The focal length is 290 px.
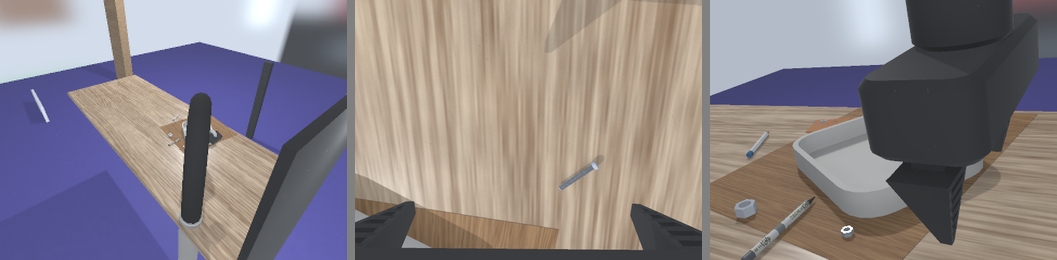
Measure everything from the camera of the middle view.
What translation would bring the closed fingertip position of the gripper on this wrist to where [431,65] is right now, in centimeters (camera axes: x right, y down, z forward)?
(-6.1, -7.9, 5.3)

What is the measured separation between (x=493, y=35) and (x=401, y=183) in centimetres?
13.0

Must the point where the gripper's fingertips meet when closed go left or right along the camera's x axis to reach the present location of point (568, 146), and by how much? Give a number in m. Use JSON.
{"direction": "right", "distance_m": 0.030}

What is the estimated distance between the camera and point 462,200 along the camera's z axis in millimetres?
222

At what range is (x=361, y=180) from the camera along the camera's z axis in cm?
22.0

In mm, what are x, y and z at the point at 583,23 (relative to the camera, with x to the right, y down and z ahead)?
(34, -65, 178)

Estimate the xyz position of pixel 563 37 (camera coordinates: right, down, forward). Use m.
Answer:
(0.022, -0.057, 0.181)

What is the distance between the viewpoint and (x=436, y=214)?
0.226 metres

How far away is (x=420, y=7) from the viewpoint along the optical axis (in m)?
0.179

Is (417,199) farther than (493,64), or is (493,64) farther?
(417,199)

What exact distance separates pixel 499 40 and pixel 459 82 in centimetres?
3.8

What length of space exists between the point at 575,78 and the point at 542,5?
0.160 ft

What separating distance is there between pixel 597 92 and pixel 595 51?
0.026 m

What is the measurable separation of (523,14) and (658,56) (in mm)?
88

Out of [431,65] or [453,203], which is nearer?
[431,65]

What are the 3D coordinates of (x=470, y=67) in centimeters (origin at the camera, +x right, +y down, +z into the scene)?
(-3.8, -4.1, 18.9)

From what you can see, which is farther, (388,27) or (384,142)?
(384,142)

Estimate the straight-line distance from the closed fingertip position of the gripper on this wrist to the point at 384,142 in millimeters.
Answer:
127

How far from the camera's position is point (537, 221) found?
0.740 feet

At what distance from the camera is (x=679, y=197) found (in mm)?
214

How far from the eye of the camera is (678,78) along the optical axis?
0.186 m

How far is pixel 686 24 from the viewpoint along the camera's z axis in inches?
6.93

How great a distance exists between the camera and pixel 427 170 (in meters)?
0.215

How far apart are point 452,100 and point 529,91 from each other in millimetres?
53
